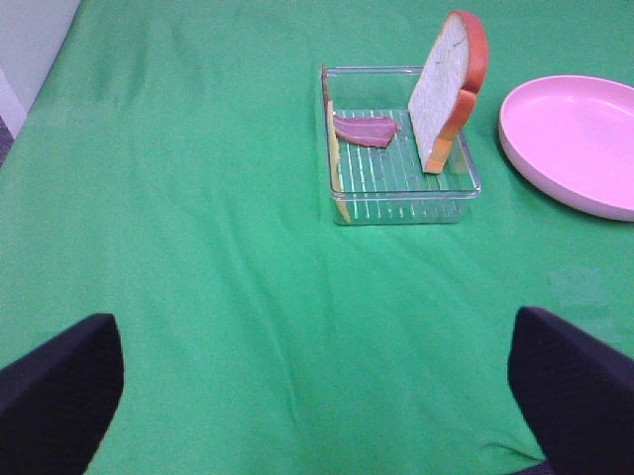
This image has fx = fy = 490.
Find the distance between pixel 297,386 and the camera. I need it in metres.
Around 0.358m

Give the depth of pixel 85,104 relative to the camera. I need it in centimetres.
Around 56.2cm

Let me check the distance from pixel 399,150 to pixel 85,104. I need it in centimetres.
Around 35.9cm

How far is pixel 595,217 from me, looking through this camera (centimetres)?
Around 47.1cm

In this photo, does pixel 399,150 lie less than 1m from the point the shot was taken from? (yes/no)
Yes

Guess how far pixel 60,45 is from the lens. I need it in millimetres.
Around 635mm

